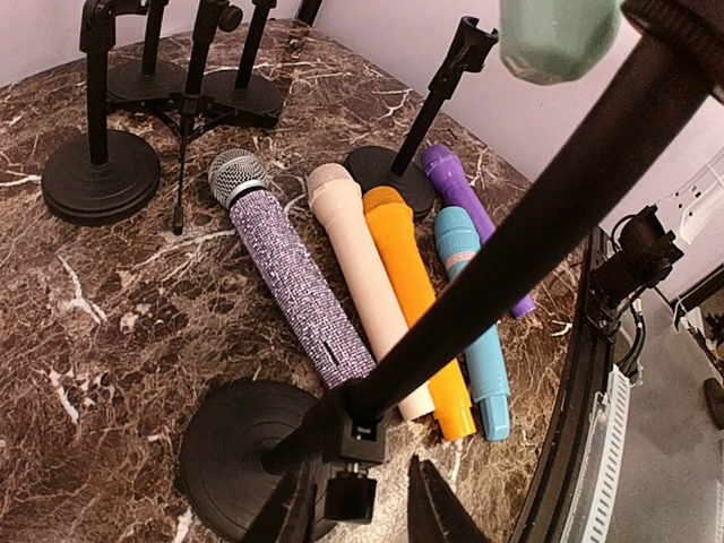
Please give distance of the surface at (594, 494) from the surface at (414, 256). [centimetres] Just the number.
=> 30.8
How much more distant than the surface at (143, 369) is the surface at (414, 256)? [centimetres] Just the number.
=> 11.1
Say whether the surface at (397, 518) sits closer to the lens than the surface at (490, 79) does. Reply YES or NO.
=> YES
Which is nearer in depth, the surface at (330, 445) or the surface at (594, 494)?
=> surface at (330, 445)
